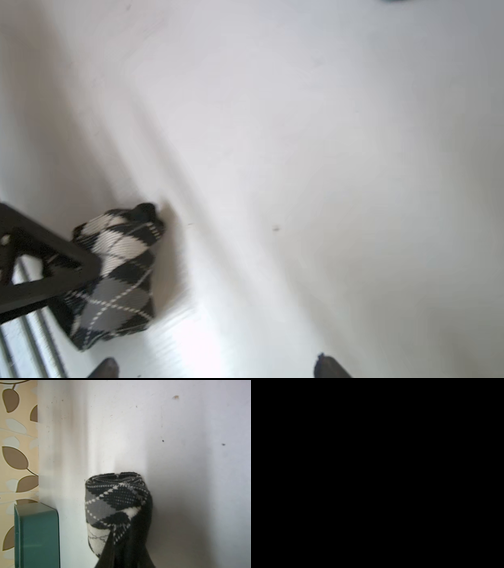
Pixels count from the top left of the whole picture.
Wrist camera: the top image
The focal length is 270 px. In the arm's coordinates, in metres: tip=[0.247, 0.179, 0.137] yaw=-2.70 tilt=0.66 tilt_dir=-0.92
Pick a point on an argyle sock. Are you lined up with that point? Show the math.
Argyle sock: at (116, 277)
Where the gripper would land, going straight down: (239, 316)
Gap right in the picture ≈ -0.081 m
Gap up in the picture ≈ 0.028 m
Picture right, in the arm's axes = (cos(yaw), sin(yaw)) = (cos(-2.70), sin(-2.70)) = (-0.904, -0.427)
Picture up, in the arm's axes = (-sin(yaw), cos(yaw)) = (0.427, -0.904)
Move = gap right · picture right + gap up · picture up = -0.081 · (-0.904, -0.427) + 0.028 · (0.427, -0.904) = (0.085, 0.009) m
Target = tip + move = (0.247, 0.179) + (0.085, 0.009) = (0.332, 0.188) m
Distance to move = √(0.085² + 0.009²) = 0.085 m
Lined up (within 0.02 m)? 0.085 ≥ 0.02, so no
